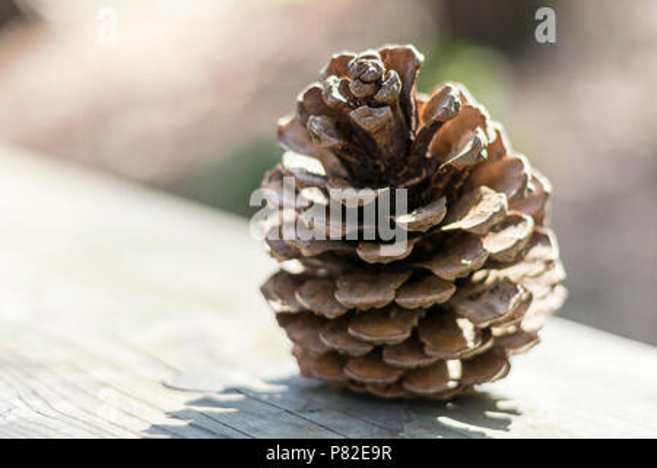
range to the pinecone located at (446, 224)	250 mm
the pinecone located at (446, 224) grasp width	63 mm
